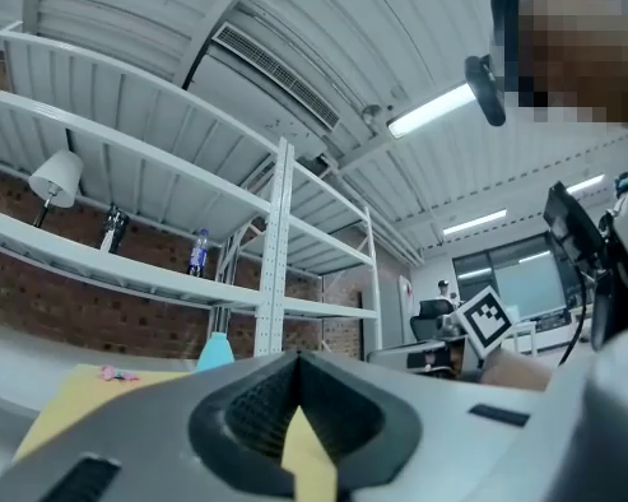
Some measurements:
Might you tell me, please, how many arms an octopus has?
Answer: Eight arms
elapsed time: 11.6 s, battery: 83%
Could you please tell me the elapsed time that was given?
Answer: 11.6 s
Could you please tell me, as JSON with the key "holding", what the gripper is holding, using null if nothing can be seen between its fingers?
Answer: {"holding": null}
For this image, is the point at column 296, row 345 less than 3 meters away from the camera? Reply YES or NO.
Answer: YES.
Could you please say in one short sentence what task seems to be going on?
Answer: A gripper seems to be working over a yellow surface with a few small items on it, though the exact task isn't clear.
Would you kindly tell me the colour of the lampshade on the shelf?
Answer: White
At what distance from the camera does the point at column 178, row 136 appear? In m, please.
Answer: Approx. 0.86 meters.
Is it the case that the container @ column 214, row 351 lies farther from the camera than the point at column 218, row 100? Reply YES or NO.
Answer: NO.
